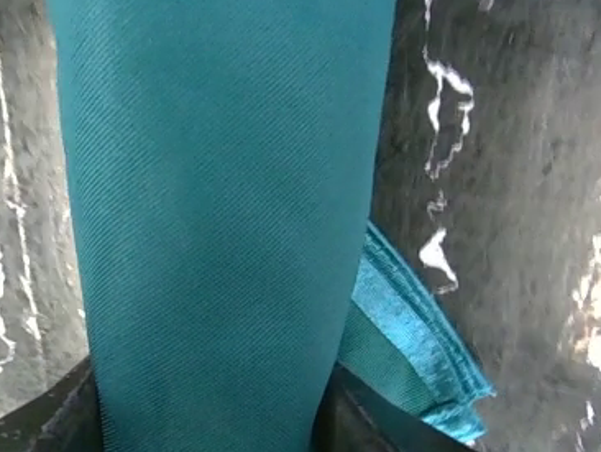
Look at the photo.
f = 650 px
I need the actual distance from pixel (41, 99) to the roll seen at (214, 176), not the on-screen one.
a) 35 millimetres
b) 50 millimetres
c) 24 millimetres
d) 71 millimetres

b

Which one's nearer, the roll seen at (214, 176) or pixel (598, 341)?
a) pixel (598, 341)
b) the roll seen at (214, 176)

b

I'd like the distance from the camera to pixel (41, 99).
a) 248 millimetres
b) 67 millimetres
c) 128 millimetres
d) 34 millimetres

c

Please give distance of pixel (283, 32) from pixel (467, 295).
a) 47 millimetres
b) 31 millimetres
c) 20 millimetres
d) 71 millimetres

d

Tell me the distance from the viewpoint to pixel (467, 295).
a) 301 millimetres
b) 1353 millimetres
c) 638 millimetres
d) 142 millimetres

d

